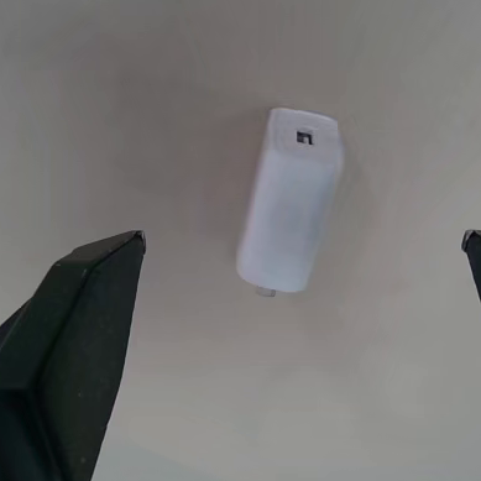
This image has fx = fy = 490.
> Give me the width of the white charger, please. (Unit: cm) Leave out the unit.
2.2
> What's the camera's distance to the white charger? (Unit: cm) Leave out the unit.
14.0
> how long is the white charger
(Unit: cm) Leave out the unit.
5.7
